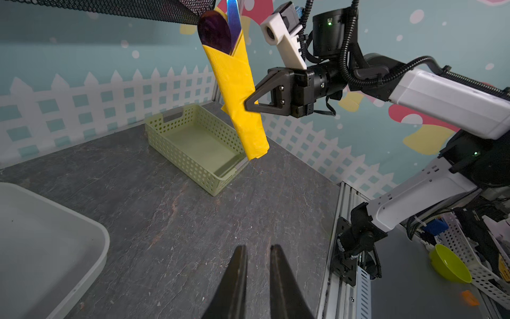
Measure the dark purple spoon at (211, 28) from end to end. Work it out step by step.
True size: about 4.2 cm
Edge pixels: (198, 23), (231, 36)
Apparent size = sqrt((231 - 198)^2 + (36 - 23)^2) = 35 px
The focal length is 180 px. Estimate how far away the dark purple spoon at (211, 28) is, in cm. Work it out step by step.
Distance from the camera = focal length * true size / apparent size = 180 * 4.2 / 35 = 21.6 cm
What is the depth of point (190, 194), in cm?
48.8
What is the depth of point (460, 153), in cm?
33.5
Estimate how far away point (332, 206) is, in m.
0.66
